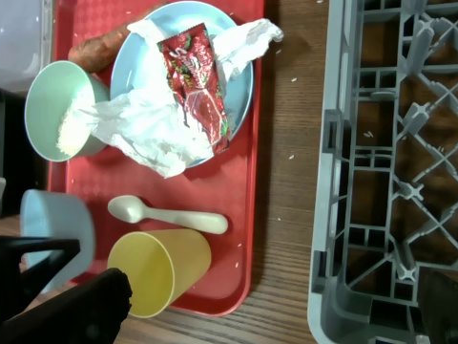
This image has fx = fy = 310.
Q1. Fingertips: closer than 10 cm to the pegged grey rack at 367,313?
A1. No.

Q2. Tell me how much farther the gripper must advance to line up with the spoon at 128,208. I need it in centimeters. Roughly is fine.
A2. 25

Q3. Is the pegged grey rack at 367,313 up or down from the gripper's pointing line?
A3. down

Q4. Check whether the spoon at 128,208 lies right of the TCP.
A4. No.

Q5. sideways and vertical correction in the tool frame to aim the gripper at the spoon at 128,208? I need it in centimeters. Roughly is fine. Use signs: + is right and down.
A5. [-18, 13]

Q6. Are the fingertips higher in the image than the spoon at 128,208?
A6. No.

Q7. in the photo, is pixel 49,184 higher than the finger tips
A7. Yes.

